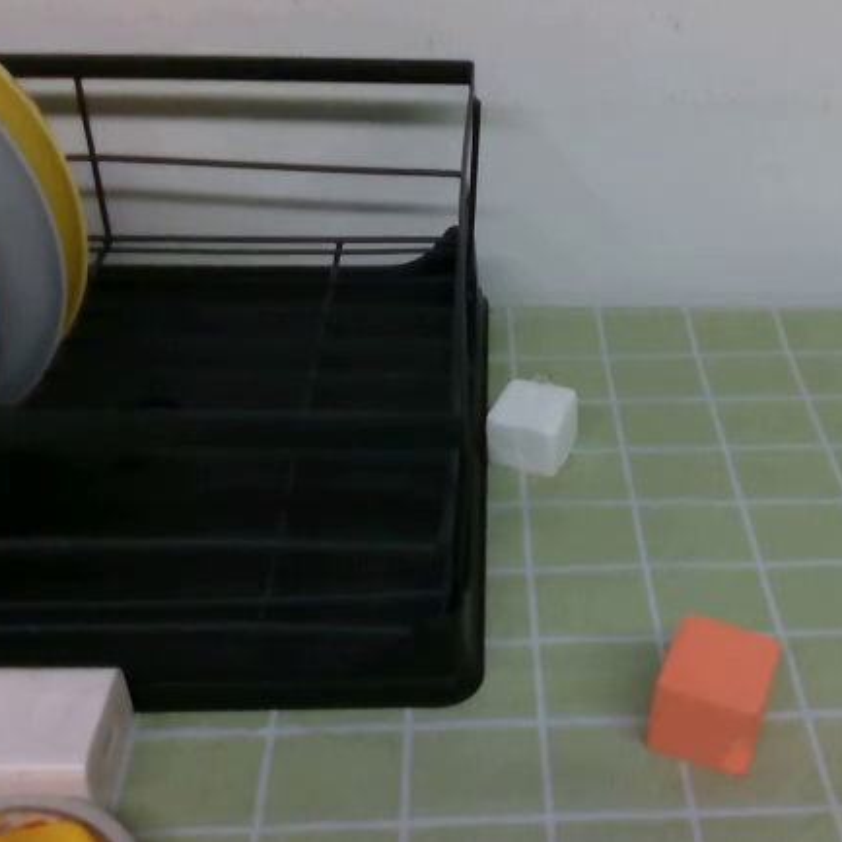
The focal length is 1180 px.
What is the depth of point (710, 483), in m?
0.540
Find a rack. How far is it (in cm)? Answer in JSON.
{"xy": [269, 76], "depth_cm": 57.2}
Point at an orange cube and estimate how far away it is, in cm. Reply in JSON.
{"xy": [714, 693], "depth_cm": 40.4}
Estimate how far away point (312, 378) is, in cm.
55.0
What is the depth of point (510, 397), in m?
0.547
